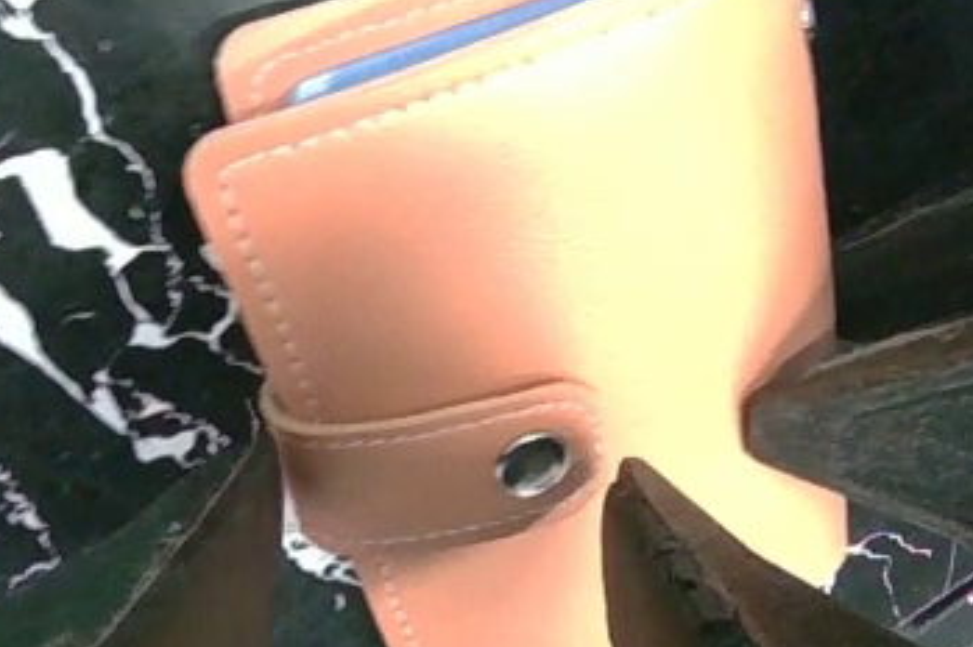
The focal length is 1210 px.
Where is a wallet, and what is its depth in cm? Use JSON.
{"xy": [511, 193], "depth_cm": 13.8}
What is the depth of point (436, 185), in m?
0.136
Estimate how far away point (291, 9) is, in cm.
14.1
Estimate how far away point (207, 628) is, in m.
0.109
